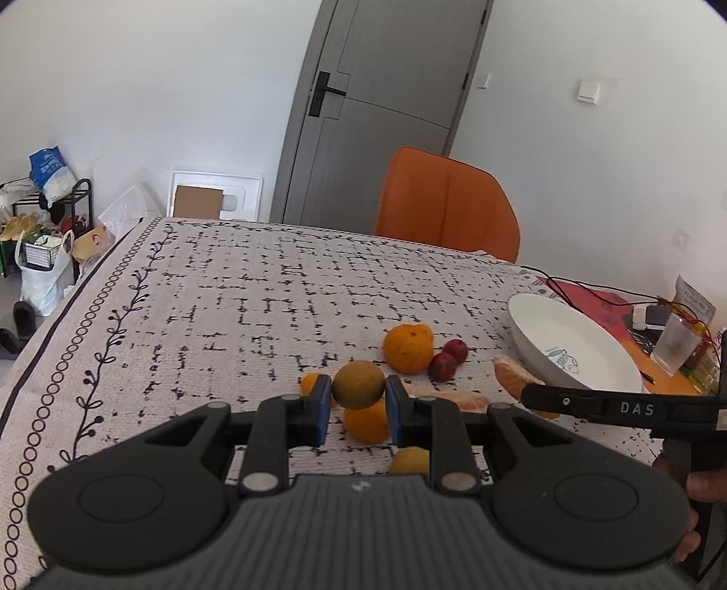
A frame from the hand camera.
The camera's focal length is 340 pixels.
Prompt: I'm wondering how far the surface at (232, 309) is from the surface at (517, 181).
Response: 1.35 metres

Prompt: farther from camera: the surface at (452, 90) than the surface at (505, 258)?
Response: Yes

Prompt: Estimate the real-world distance between the surface at (505, 258) and the surface at (341, 179).
Response: 1.04 metres

Prompt: If I drew a straight line from the surface at (351, 66) to the surface at (459, 506), how long would it be?
Response: 1.76 metres

Prompt: is the surface at (232, 309) further away than 0.5 metres from cam
Response: No

Prompt: i need the depth for the surface at (517, 181)
Response: 1.26 metres

